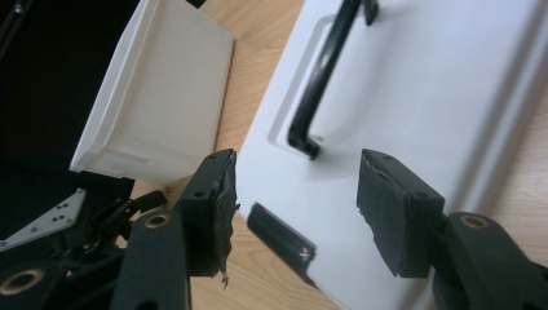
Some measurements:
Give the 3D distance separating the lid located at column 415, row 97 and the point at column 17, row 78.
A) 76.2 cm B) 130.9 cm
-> B
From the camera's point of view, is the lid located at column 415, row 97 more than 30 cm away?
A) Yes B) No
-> B
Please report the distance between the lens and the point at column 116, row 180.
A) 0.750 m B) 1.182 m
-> B
